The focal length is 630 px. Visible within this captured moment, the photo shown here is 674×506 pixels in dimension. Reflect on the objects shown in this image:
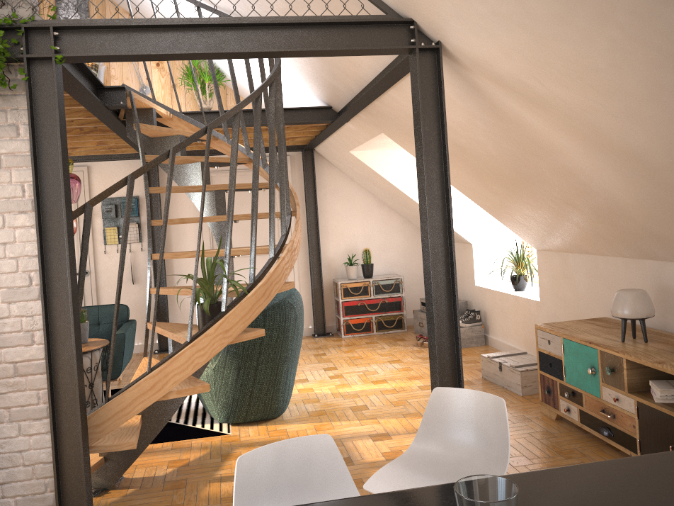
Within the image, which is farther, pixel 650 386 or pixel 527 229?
pixel 527 229

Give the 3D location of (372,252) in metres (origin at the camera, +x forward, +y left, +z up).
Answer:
(8.18, -0.46, 0.01)

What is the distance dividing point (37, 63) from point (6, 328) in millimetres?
1272

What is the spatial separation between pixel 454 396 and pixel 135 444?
181cm

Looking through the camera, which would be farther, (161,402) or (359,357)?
(359,357)

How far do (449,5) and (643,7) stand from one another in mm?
960

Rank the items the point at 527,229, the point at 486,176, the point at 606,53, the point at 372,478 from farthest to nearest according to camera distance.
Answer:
the point at 527,229 → the point at 486,176 → the point at 606,53 → the point at 372,478

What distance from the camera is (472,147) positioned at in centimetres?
432

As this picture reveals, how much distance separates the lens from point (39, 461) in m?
3.06

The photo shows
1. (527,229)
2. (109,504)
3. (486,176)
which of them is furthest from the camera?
(527,229)

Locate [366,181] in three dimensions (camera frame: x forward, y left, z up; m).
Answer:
(7.61, -0.36, 0.88)

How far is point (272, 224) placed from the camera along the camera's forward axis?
12.7 feet

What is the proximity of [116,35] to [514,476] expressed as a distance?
264 cm

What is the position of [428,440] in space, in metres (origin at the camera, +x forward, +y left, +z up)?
(2.32, -0.33, -0.68)

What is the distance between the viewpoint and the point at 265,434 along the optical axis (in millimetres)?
4504

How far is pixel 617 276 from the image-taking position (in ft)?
14.9

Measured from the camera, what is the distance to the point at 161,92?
755cm

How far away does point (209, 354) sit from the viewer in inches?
133

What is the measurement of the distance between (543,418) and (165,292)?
2746 mm

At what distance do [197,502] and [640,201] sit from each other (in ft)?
9.66

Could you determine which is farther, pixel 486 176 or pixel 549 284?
pixel 549 284

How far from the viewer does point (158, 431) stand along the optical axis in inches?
147

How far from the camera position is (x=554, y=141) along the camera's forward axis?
3.45 metres
